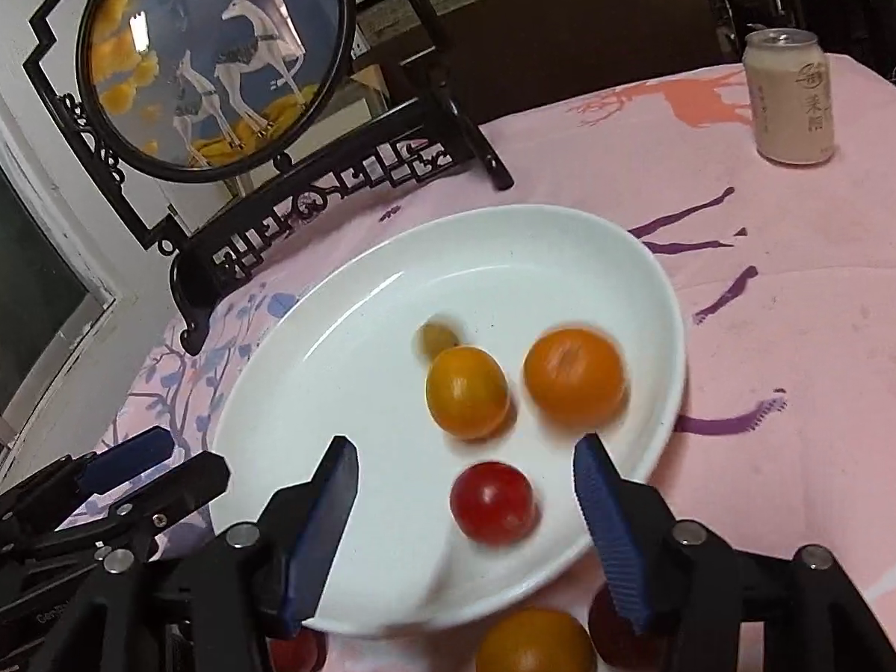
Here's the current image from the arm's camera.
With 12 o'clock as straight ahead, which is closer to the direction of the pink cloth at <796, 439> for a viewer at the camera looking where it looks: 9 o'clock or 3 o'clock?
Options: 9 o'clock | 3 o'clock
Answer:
3 o'clock
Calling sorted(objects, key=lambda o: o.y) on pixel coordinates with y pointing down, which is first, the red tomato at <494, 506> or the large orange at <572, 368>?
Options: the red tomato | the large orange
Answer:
the large orange
